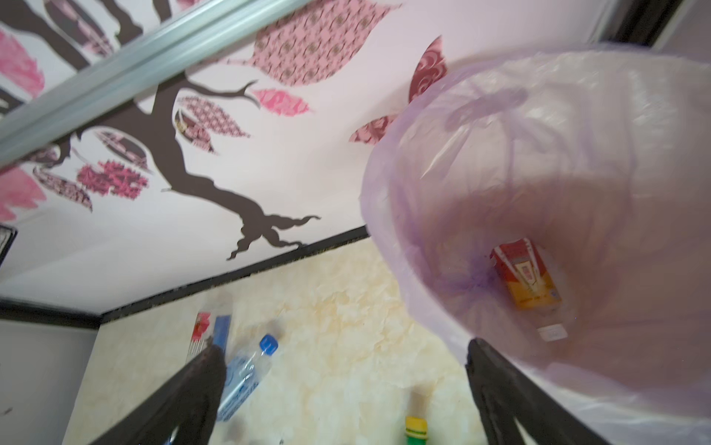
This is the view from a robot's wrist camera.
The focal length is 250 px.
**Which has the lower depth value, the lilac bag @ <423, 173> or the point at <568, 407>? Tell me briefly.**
Closer: the point at <568, 407>

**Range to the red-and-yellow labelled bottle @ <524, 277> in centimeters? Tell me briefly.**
I'd estimate 36.5 cm.

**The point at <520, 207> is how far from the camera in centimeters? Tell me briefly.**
About 38.3 cm.

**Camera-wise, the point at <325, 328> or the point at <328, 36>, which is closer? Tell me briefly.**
The point at <328, 36> sits closer.

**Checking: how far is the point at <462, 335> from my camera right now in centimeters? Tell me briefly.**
15.2 cm.

